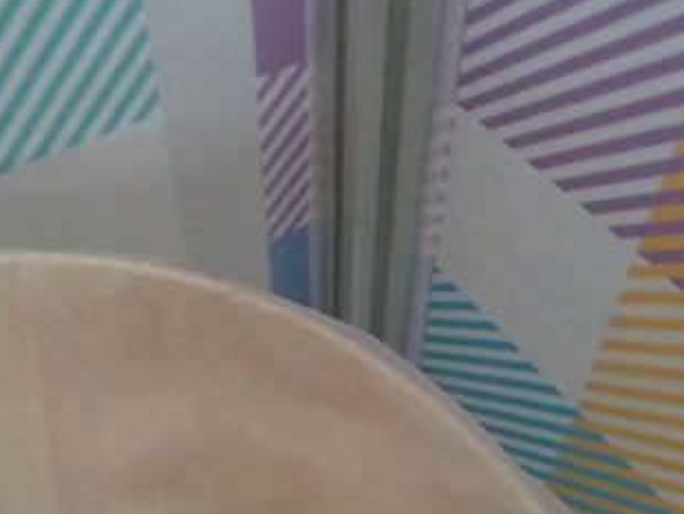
Prompt: Where along the depth axis is pixel (336, 292), counting from the camera (centimetres)? Reply in plain English.
Response: From the viewpoint of this photo, pixel (336, 292) is 41 cm away.

Prompt: which is nearer, pixel (418, 495) or pixel (391, 126)
Reply in plain English.
Response: In the depth comparison of pixel (418, 495) and pixel (391, 126), the closer one is pixel (418, 495).

Prompt: Which is the closer of the two, pixel (623, 102) or pixel (171, 294)? Reply in plain English.
Response: For pixel (623, 102) versus pixel (171, 294), closer to the camera is pixel (171, 294).

Prompt: Measure the straight-line distance from pixel (336, 292) to pixel (623, 102). In centimetres, please. Reply in plain English.
Response: Measured point to point, pixel (336, 292) and pixel (623, 102) are 19 cm apart.

Prompt: How far away from the viewer does pixel (557, 243) sit (centimetres)? Reply in plain English.
Response: From the look of it, pixel (557, 243) is 30 cm from the camera.

Prompt: Pixel (197, 12) is how far from the camera (centimetres)? Reply in plain English.
Response: The image puts pixel (197, 12) at a depth of 28 cm.

